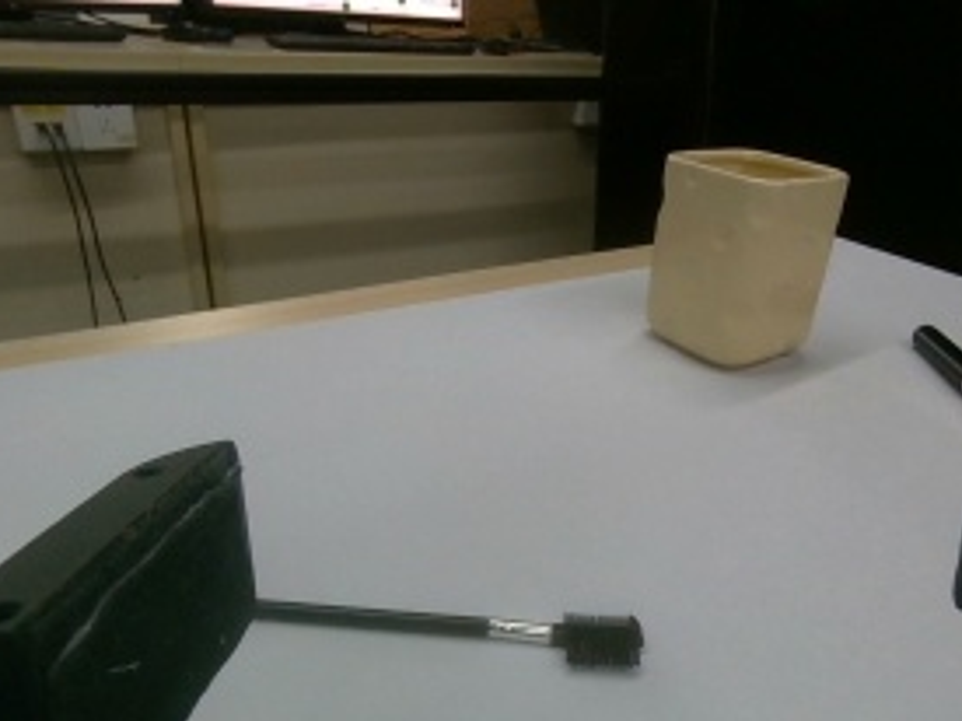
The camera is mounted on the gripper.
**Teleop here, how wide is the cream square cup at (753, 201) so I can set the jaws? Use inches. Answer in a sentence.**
The cream square cup at (753, 201) is roughly 3.8 in across.

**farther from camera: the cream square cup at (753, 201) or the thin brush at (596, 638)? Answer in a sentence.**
From the camera's viewpoint, the farther of the cream square cup at (753, 201) and the thin brush at (596, 638) is the cream square cup.

